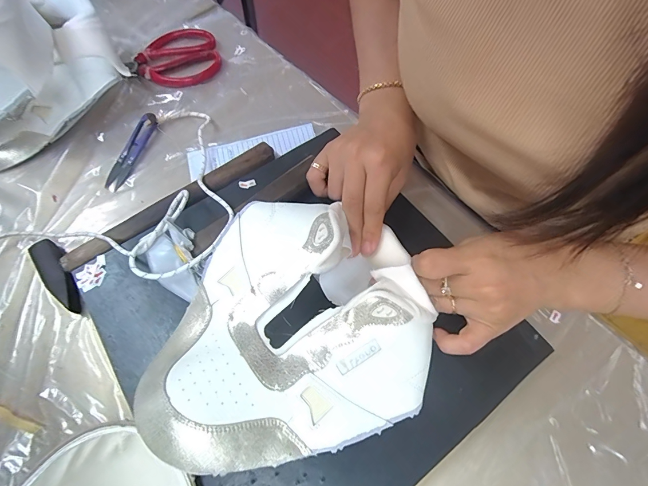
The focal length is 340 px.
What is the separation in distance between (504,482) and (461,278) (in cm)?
16.7

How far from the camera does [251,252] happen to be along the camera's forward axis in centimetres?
27.9

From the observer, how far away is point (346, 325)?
0.808ft

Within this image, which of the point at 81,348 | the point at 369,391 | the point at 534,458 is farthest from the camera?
the point at 81,348

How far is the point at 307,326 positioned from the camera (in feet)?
0.81

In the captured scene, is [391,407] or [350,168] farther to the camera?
[350,168]

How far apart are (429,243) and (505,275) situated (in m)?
0.16

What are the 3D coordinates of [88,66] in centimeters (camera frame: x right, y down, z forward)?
(-26.1, -19.6, 38.1)

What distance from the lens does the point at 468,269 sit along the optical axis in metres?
0.24

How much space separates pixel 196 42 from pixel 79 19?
13.1cm

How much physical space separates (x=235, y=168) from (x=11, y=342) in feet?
0.84

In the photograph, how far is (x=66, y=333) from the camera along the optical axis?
0.31m

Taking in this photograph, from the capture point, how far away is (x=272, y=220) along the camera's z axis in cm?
29.3

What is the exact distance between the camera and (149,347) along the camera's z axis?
28.8 cm

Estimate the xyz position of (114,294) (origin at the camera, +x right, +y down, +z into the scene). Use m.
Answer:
(-0.186, 0.046, 0.306)

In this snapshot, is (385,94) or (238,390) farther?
(385,94)

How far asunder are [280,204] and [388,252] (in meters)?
0.10

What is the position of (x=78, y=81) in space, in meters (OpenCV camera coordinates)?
(-0.271, -0.179, 0.380)

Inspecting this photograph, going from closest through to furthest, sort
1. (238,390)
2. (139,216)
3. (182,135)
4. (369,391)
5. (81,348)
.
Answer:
(238,390) → (369,391) → (81,348) → (139,216) → (182,135)

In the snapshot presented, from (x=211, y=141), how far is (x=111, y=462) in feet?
1.05

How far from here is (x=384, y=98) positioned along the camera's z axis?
0.34 metres

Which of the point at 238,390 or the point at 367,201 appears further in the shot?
the point at 367,201

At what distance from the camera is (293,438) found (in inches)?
9.00
